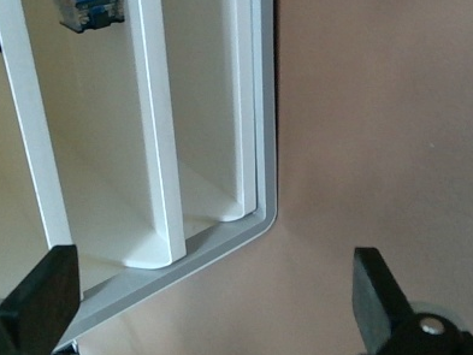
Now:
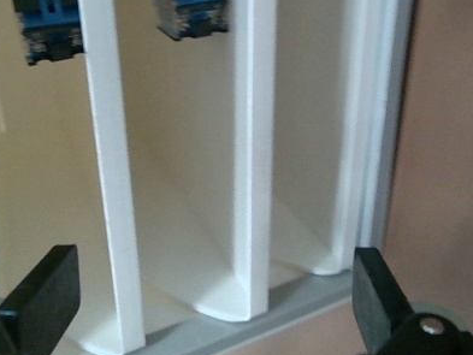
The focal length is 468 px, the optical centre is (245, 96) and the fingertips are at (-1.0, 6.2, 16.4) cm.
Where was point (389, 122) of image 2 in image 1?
[267, 86]
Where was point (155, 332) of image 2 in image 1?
[91, 288]
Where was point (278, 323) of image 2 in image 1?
[197, 264]
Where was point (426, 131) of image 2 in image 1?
[297, 90]
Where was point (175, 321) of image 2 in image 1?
[107, 277]
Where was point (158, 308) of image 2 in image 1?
[91, 269]
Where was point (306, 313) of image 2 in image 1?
[220, 254]
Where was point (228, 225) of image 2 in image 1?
[144, 190]
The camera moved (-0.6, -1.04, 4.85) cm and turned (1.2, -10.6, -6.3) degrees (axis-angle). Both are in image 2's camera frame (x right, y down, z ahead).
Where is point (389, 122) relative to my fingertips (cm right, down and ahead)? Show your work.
In image 1: (267, 86)
Lens distortion: small
Corrected for the turn = (267, 86) rotated by (-1.2, 10.6, 6.3) degrees = (356, 103)
Shift in x = 356 - 389 = -33 px
Pixels from centre = 356 - 245 = 111 px
Depth = (focal length × move right - pixels from centre × move ahead) / shift = (468 × (-0.6) - 111 × 4.85) / (-33) = (-280.8 - 538.35) / (-33) = -819.15 / (-33) = 24.8 cm
Right of the camera = (x - centre x) × depth / focal length = (389 - 245) × 24.8 / 468 = 7.6 cm
Down from the camera = (y - centre y) × depth / focal length = (122 - 96) × 24.8 / 468 = 1.4 cm
From the fingertips = (right, down, depth) - fingertips = (7.6, 1.4, 24.8) - (-1.0, 6.2, 16.4) = (8.6, -4.8, 8.4) cm
Would the fingertips close on that exact spot? no
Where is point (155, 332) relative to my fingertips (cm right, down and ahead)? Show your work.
In image 1: (91, 288)
Lens distortion: small
Corrected for the turn = (91, 288) rotated by (-1.2, 10.6, 6.3) degrees = (162, 278)
Shift in y = 278 - 332 = -54 px
Pixels from centre = 278 - 96 = 182 px
Depth = (focal length × move down - pixels from centre × move ahead) / shift = (468 × (-1.04) - 182 × 4.85) / (-54) = (-486.72 - 882.7) / (-54) = -1369.42 / (-54) = 25.4 cm
Right of the camera = (x - centre x) × depth / focal length = (155 - 245) × 25.4 / 468 = -4.9 cm
Down from the camera = (y - centre y) × depth / focal length = (332 - 96) × 25.4 / 468 = 12.8 cm
From the fingertips = (right, down, depth) - fingertips = (-4.9, 12.8, 25.4) - (-1.0, 6.2, 16.4) = (-3.9, 6.6, 9.0) cm
Would the fingertips close on that exact spot? no
